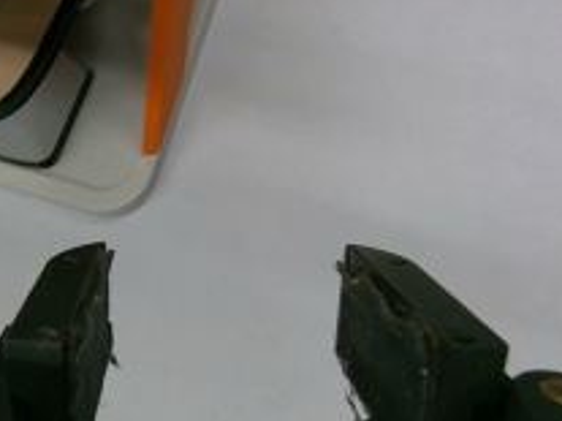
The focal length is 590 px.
Give me the direct distance from the surface at x=473, y=36 to the surface at x=232, y=259.

Around 14.6 cm

I need to know: is the surface at x=473, y=36 over 70 cm from the camera? Answer yes or no.

No

For the surface at x=433, y=408 and the surface at x=232, y=259, which is farther from the camera?

The surface at x=232, y=259

How far away from the viewer does the surface at x=248, y=243 sit?

Around 25.8 cm

